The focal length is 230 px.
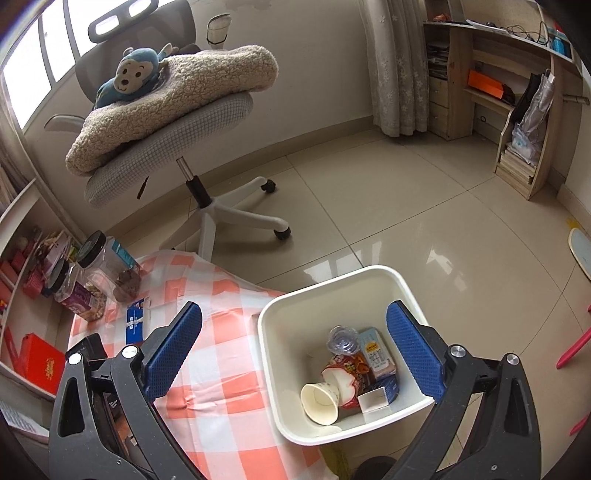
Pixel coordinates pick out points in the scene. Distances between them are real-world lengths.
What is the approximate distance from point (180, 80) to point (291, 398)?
1.990 feet

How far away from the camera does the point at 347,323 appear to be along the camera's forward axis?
1.314 feet

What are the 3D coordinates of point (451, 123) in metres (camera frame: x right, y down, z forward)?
(0.880, -0.665, 0.927)

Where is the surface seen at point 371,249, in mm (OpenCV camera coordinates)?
(238, 26, 683)

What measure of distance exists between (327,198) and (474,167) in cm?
78.5

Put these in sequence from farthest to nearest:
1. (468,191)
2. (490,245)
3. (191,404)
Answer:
(468,191)
(490,245)
(191,404)

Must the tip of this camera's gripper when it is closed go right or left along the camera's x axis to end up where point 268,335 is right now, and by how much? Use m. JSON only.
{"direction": "left", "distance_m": 0.041}

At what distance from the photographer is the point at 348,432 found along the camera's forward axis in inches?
7.48

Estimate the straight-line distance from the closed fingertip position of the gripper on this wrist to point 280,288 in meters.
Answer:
0.550

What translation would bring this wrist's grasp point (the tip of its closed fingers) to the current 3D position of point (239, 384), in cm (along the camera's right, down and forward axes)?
(-7.7, 16.0, 13.2)

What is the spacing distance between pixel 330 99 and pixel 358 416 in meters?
1.352

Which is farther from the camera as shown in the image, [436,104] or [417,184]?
[436,104]

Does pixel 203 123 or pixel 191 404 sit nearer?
pixel 191 404

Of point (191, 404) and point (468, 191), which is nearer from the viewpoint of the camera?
point (191, 404)

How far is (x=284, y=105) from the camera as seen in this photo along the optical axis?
3.444ft

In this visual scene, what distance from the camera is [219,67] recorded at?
344mm

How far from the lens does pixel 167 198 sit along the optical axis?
45.88 inches

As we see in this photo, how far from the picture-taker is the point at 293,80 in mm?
962

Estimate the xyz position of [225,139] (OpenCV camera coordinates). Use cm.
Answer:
(-37.2, -54.1, 108.0)

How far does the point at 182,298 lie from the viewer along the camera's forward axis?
0.378 meters

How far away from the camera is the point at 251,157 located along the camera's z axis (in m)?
1.187

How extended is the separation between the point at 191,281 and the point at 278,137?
100.0 cm

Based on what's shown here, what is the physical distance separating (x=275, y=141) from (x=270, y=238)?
65.2 centimetres

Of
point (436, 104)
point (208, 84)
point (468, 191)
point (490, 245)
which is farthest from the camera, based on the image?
point (436, 104)

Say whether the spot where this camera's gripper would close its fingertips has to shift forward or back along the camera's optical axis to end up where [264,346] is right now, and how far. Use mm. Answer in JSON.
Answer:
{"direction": "forward", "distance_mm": 162}

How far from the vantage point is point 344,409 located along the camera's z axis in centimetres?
34.8

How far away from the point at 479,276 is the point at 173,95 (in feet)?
2.944
